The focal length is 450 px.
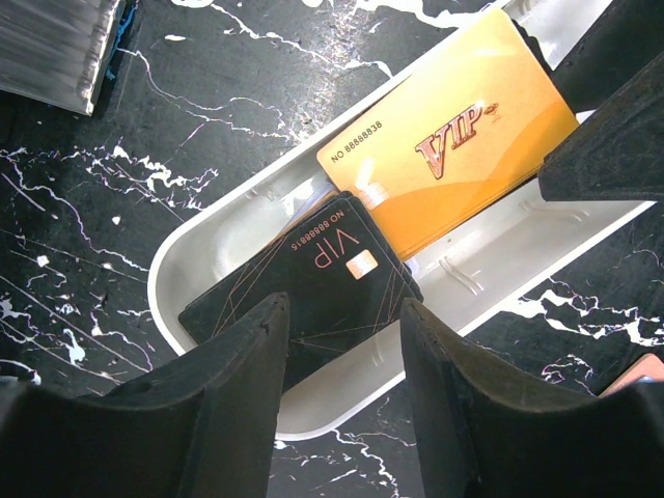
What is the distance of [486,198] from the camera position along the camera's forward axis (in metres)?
0.171

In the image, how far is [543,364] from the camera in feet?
0.869

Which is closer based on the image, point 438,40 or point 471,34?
point 471,34

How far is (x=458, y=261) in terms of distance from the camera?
23.4 cm

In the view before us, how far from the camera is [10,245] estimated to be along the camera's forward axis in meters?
0.255

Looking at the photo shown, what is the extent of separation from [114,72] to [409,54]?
0.156 m

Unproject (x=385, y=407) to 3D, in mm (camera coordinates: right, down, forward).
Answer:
(33, 96, 270)

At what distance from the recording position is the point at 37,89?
20.6cm

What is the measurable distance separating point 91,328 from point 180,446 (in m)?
0.240

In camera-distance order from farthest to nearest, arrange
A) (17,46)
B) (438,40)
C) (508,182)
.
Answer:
(438,40) → (17,46) → (508,182)

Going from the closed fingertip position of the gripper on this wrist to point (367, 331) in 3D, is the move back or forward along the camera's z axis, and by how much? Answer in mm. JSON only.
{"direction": "forward", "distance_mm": 37}

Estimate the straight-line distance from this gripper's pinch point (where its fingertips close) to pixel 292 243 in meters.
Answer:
0.043

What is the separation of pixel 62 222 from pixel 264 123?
125mm

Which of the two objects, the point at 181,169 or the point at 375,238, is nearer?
the point at 375,238

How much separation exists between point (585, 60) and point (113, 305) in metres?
0.257

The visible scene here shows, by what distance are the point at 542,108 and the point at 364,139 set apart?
0.066 metres

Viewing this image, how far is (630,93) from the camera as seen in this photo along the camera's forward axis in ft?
0.352

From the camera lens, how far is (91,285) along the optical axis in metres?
0.258

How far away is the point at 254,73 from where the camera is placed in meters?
0.239

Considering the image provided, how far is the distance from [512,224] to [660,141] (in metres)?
0.121

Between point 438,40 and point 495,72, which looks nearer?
point 495,72

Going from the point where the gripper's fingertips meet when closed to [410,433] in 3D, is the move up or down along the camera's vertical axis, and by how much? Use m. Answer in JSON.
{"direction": "down", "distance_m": 0.094}

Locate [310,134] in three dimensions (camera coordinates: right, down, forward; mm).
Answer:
(-11, -62, 245)

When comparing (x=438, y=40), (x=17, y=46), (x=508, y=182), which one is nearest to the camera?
(x=508, y=182)

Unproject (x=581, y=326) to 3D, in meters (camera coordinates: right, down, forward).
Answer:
(0.149, 0.046, 0.261)

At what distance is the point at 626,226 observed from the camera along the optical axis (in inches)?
9.89

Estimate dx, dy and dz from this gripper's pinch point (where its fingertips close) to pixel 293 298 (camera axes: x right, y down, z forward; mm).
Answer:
(-19, 1, 35)
